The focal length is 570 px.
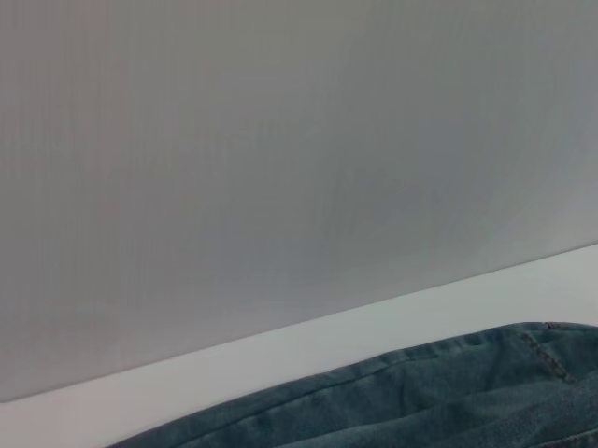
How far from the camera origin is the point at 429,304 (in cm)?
44.5

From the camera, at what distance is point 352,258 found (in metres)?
0.388

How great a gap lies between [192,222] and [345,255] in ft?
0.400

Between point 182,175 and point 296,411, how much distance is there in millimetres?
150

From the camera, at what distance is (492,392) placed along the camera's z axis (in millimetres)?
356

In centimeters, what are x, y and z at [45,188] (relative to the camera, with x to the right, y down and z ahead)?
(-10.8, -1.7, 25.0)

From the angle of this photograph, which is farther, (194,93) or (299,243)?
(299,243)

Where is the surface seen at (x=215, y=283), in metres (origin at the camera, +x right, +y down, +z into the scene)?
(-0.046, 0.033, 0.335)

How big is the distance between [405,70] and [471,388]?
0.198 metres

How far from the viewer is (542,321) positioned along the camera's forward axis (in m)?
0.449

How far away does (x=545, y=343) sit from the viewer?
0.419 meters

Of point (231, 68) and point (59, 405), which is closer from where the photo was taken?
point (231, 68)

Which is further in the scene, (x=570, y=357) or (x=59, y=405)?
(x=570, y=357)

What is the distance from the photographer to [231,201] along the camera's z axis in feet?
1.003

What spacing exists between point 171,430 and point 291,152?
162 millimetres

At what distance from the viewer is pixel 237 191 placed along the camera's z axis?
0.304 meters

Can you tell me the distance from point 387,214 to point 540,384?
0.488 ft

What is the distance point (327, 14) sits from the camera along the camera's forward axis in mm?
272

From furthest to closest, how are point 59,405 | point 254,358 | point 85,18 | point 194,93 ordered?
1. point 254,358
2. point 59,405
3. point 194,93
4. point 85,18

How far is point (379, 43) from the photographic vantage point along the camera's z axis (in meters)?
0.297

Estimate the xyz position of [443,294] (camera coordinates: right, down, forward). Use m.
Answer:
(0.121, 0.055, 0.460)

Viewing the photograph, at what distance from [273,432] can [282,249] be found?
0.105 m

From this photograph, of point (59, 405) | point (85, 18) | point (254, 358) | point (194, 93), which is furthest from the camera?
point (254, 358)
